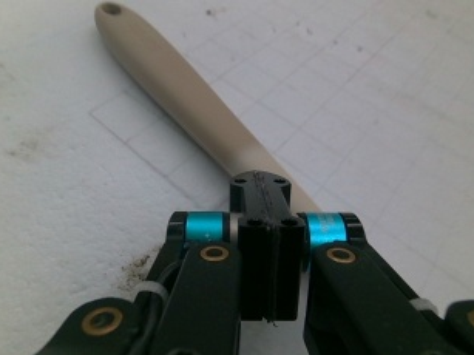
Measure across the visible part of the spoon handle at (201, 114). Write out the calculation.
Real span ≈ 1.9 cm
Edge pixels: (185, 130), (218, 98)
Span in pixels = √((218 − 185)² + (130 − 98)²) = 46 px
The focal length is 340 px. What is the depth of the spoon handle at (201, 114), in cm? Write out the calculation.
Distance from the camera = focal length × real span ÷ span in pixels = 340 × 1.9 ÷ 46 = 14.0 cm
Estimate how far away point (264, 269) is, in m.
0.07
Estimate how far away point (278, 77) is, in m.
0.17
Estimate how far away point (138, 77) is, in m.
0.15
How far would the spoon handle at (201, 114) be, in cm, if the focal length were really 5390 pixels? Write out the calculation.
Distance from the camera = focal length × real span ÷ span in pixels = 5390 × 1.9 ÷ 46 = 222.6 cm
